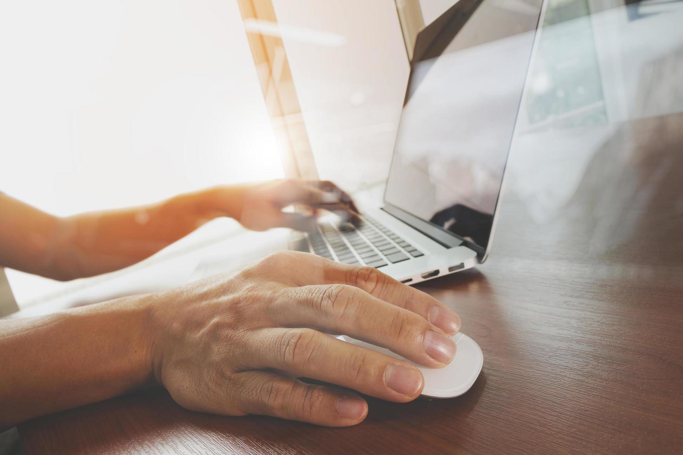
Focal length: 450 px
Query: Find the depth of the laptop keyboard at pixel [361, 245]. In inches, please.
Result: I'd say 19.4 in.
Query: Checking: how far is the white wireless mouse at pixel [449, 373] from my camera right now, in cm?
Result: Around 22.4 cm.
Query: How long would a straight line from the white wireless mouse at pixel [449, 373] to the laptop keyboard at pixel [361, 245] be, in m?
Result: About 0.274 m, straight-line.
